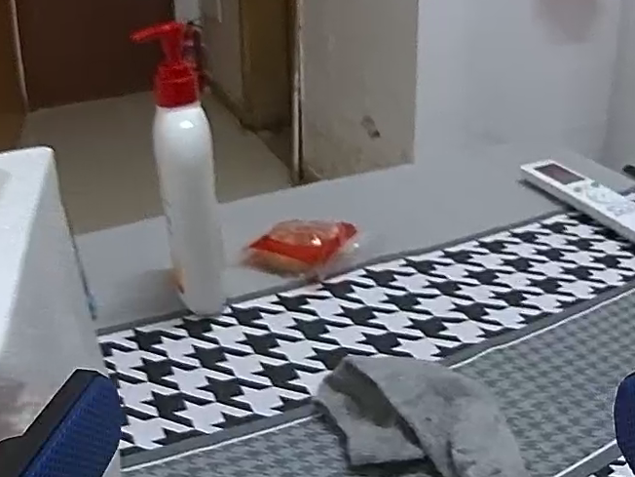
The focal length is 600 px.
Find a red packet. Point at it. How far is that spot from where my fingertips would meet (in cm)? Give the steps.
Where the fingertips would meet: at (364, 352), depth ≈ 13.1 cm
Red packet: at (304, 246), depth ≈ 45.8 cm
Ahead = object depth − fingertip depth = 45.8 − 13.1 = 32.7 cm
Right of the fingertips ≈ -4.7 cm
Down from the fingertips ≈ 0.3 cm
Total distance = √(ahead² + right² + down²) = √(32.7² + (-4.7)² + 0.3²) = 33.0 cm
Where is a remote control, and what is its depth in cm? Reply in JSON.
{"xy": [606, 200], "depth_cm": 53.6}
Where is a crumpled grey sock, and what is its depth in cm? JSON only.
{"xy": [426, 427], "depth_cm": 29.1}
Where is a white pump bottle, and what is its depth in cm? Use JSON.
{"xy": [189, 182], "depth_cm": 36.8}
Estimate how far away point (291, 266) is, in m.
0.46
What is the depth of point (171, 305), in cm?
42.1
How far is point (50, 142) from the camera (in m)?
2.89
